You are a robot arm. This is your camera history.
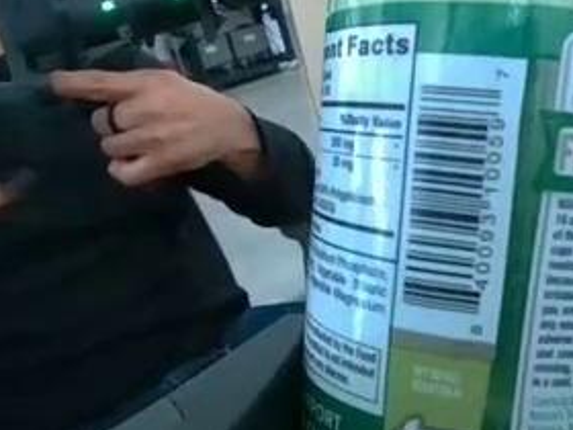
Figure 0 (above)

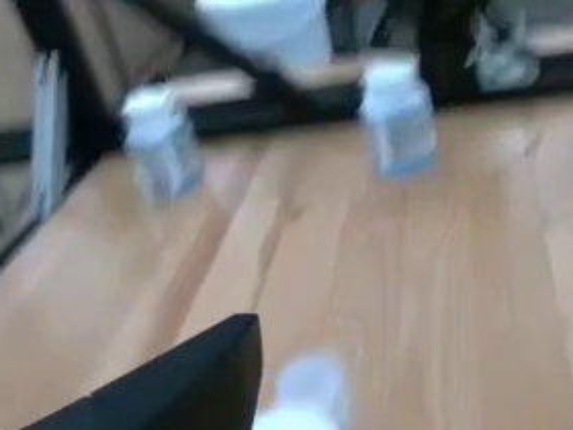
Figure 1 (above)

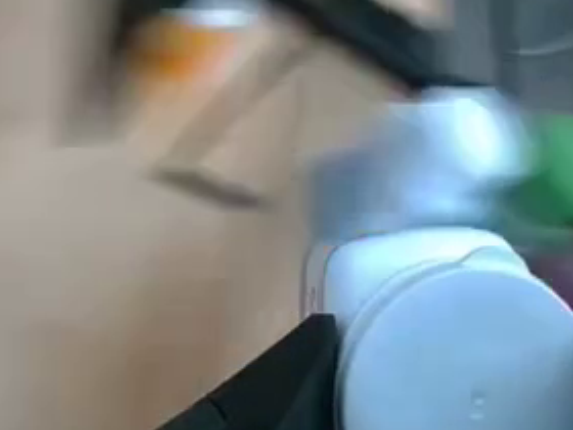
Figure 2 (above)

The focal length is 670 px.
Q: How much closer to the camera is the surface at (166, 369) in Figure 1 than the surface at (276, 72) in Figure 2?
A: 0.434 m.
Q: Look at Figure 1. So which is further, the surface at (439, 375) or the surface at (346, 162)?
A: The surface at (346, 162).
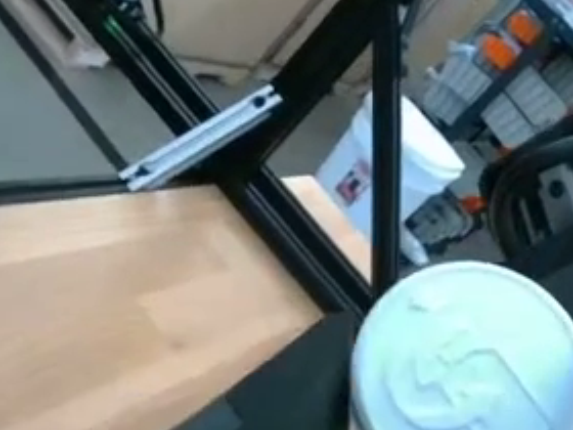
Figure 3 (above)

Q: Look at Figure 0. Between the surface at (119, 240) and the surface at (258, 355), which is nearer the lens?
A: The surface at (258, 355).
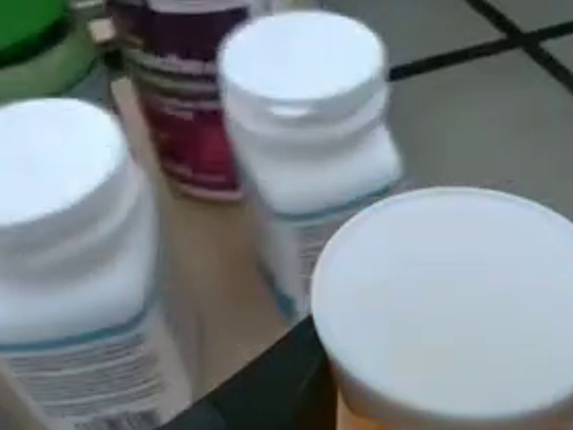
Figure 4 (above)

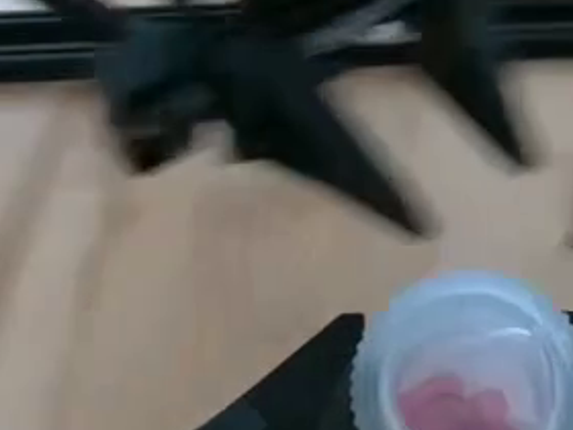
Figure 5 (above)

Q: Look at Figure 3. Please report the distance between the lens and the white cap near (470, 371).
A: About 0.088 m.
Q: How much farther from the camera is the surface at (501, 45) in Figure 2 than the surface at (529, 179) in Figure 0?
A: 2.356 m.
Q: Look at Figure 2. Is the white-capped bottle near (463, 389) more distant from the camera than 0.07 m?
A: Yes.
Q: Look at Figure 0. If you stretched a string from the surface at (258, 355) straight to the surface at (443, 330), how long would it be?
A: About 0.026 m.
